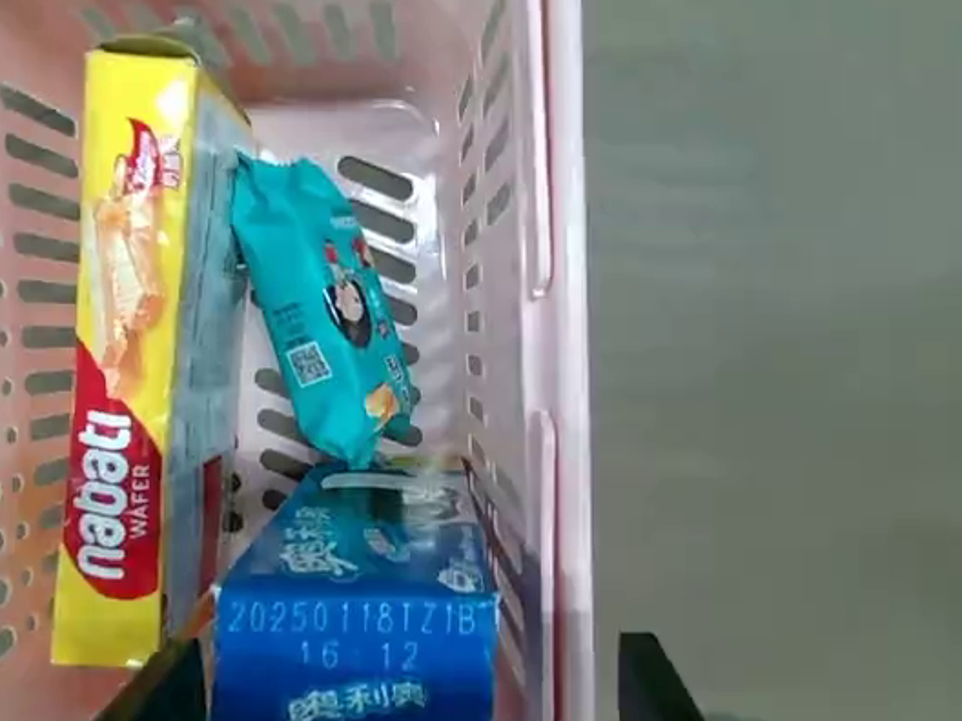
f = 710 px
1. Tell me the sideways distance I'd have to cover to line up with the slim teal packet at (321, 303). I need it in centimetres. Tell me briefly.
Estimate: 4cm left.
2. Tell me the sideways distance I'd have to cover to line up with the blue packet at (358, 621). I need it in centimetres. Tell me briefly.
Estimate: 1cm left.
3. Tell me the sideways distance I'd have to cover to line up with the larger yellow packet at (159, 284). I need it in centimetres. Tell me briefly.
Estimate: 8cm left.
4. If I want the jaws centered on the basket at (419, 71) vertically in the wrist view, how far up or down do I go? I need it in centimetres. Tell me briefly.
A correction of 17cm up.
5. Would the hand remain short of the basket following a 9.8cm forward move along its axis? Yes or no?
yes
6. How far away along the pointing direction is the slim teal packet at (321, 303) from the gripper fingertips? I need it in centimetres. Tell me briefly.
Around 12cm to go.
7. Given the gripper's current pointing direction, how far ahead of the fingertips is the larger yellow packet at (159, 284)? I need it in centimetres. Tell me briefly.
7cm more.
8. Does the robot need to move its hand up or down, as its camera sees things, to point at the larger yellow packet at (159, 284)? Answer in a sentence.
Shift up.
